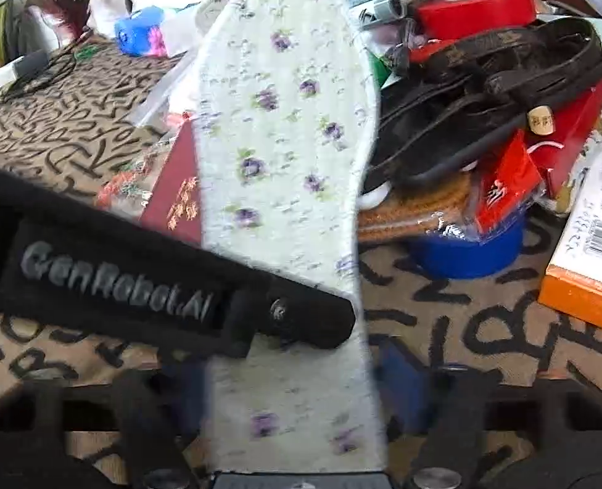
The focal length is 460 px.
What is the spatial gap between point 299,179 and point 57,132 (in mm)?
397

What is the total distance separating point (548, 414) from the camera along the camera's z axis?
71 millimetres

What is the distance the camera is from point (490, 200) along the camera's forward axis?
0.17 m

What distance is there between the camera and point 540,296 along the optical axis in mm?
169

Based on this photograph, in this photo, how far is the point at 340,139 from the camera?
0.16 metres

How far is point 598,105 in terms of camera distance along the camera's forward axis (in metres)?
0.20

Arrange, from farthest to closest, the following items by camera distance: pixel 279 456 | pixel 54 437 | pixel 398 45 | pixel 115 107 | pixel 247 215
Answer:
pixel 115 107 > pixel 398 45 > pixel 247 215 > pixel 279 456 > pixel 54 437

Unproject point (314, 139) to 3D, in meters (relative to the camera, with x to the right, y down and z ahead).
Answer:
(0.005, -0.037, 0.159)

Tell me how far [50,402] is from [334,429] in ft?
0.22

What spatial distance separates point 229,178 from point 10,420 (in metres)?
0.10

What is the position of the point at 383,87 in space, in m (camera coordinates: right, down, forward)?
(0.040, -0.076, 0.213)

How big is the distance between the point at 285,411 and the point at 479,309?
10.3 centimetres

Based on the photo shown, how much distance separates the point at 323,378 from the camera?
11.2cm

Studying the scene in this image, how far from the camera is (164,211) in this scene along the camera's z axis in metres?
0.20

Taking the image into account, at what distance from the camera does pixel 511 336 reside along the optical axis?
0.530ft

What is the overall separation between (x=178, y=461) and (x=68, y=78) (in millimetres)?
727

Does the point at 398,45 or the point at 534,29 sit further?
the point at 398,45

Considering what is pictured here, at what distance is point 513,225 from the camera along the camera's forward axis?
0.18m

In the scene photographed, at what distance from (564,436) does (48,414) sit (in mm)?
89

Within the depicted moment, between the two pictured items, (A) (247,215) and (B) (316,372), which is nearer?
(B) (316,372)

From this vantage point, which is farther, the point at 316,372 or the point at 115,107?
the point at 115,107

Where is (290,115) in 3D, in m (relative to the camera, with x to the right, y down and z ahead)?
(-0.004, -0.045, 0.158)

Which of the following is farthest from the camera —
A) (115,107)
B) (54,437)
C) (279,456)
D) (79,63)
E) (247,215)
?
(79,63)
